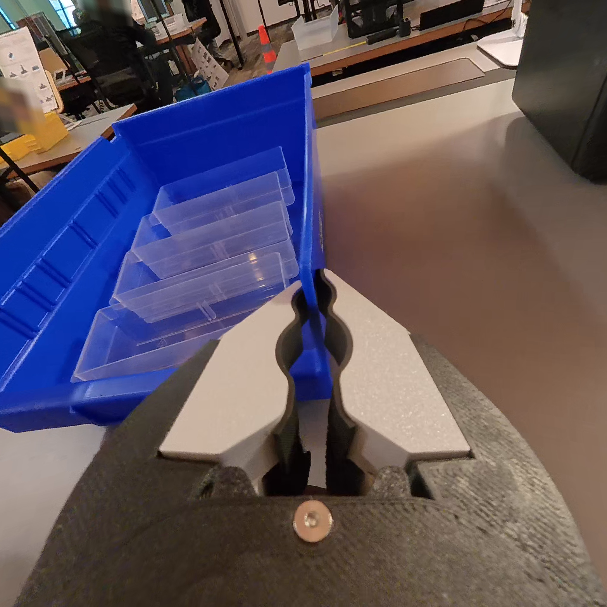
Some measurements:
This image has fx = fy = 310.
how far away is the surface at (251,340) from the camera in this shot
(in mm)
94 mm.
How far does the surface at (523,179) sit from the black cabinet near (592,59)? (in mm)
81 mm.
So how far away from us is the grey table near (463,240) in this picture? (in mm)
240 mm.
